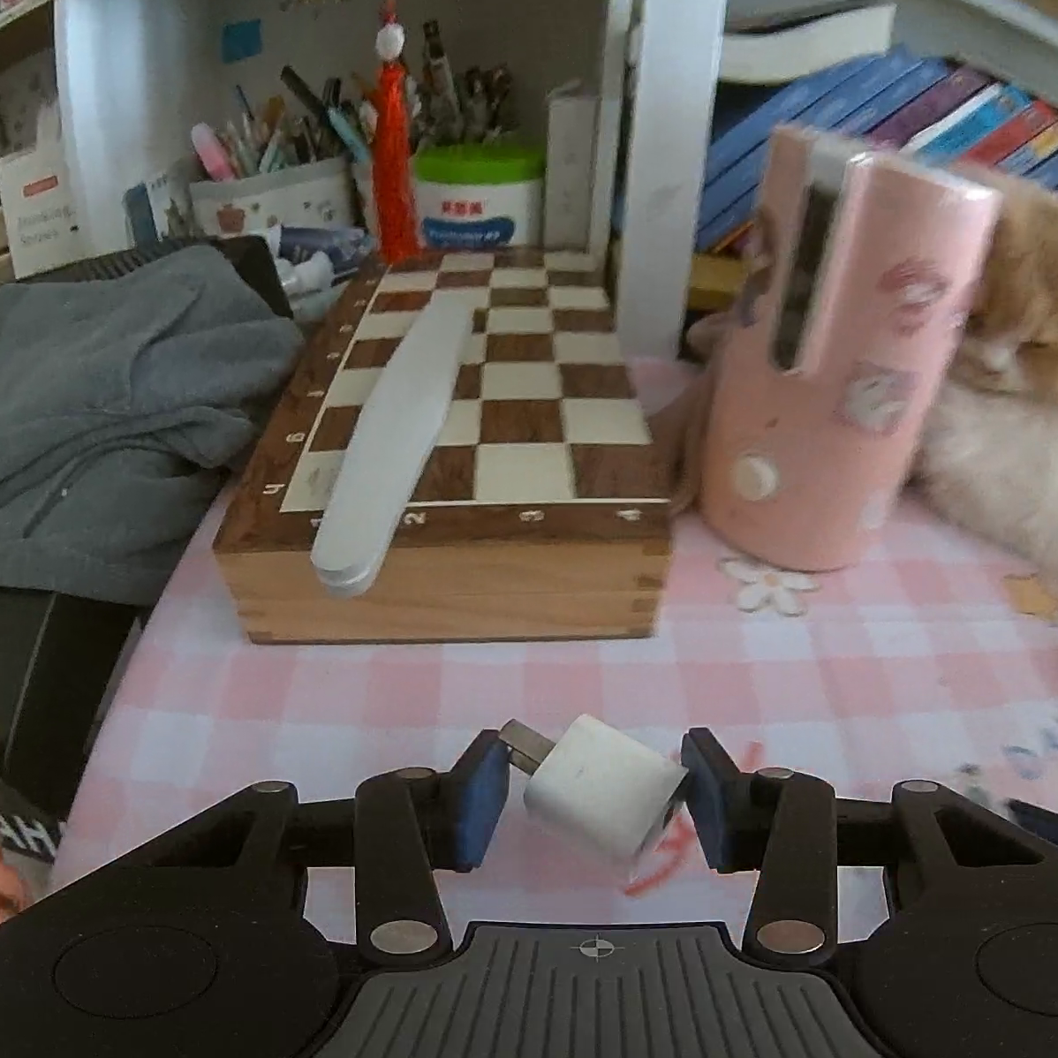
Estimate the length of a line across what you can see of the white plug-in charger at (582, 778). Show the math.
Real size: about 2.5 cm
Endpoints: (553, 830), (612, 728)
Size in pixels = sqrt((612 - 553)^2 + (830 - 728)^2) = 118 px
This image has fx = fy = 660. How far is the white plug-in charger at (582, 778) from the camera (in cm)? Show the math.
Distance = focal length * real size / size in pixels = 660 * 2.5 / 118 = 14.0 cm
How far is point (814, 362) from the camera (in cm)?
19.3
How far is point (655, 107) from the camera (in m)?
0.264
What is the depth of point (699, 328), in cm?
34.5
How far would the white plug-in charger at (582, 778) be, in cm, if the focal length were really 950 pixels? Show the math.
Distance = focal length * real size / size in pixels = 950 * 2.5 / 118 = 20.1 cm
